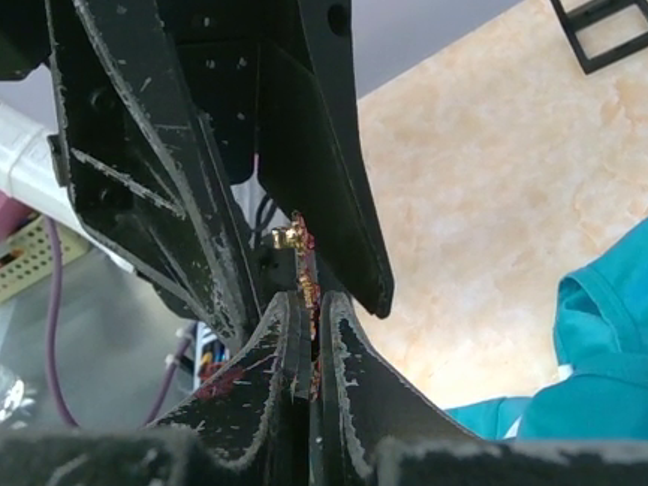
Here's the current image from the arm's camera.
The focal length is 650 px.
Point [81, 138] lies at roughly 7 inches from the camera.
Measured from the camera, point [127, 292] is 29 inches away.
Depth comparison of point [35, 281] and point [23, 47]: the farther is point [35, 281].
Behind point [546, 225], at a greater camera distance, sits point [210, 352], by 5 inches.
